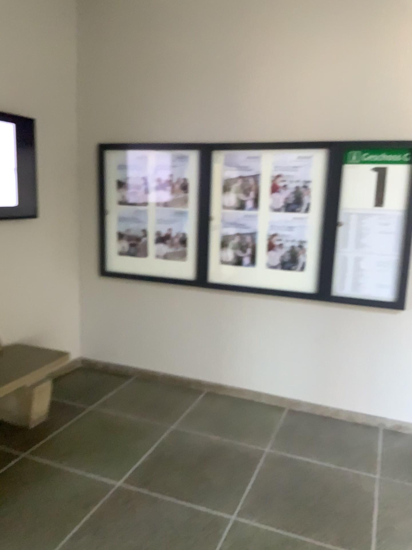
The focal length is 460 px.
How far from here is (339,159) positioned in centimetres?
322

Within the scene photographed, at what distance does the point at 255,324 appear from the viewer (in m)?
3.64

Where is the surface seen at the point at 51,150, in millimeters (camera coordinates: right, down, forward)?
(-1235, -952, 3715)

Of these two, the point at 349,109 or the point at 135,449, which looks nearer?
the point at 135,449

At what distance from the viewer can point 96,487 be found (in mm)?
2545

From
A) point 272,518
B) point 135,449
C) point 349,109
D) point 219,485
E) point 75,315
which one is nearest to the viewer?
point 272,518

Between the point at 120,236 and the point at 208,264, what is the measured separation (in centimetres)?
85

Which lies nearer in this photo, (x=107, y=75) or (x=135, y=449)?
(x=135, y=449)

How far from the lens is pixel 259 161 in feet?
11.2

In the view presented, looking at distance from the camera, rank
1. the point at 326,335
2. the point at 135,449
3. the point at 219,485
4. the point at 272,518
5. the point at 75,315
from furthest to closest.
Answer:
the point at 75,315 > the point at 326,335 > the point at 135,449 > the point at 219,485 > the point at 272,518

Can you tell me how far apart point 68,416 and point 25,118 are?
7.13ft

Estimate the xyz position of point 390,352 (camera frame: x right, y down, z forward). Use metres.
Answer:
(1.32, 0.59, 3.29)

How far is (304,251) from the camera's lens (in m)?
3.42

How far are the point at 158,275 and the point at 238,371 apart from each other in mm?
1029

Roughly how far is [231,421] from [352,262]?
1.43 meters

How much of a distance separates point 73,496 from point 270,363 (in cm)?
175

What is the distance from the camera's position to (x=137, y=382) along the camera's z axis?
3.91m

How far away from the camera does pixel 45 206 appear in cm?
370

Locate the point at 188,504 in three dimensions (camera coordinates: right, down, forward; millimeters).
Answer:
(-86, 1243, 2438)

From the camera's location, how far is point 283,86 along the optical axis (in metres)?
3.29

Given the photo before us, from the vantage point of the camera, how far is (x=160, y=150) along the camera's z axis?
370 centimetres

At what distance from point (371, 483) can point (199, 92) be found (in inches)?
114
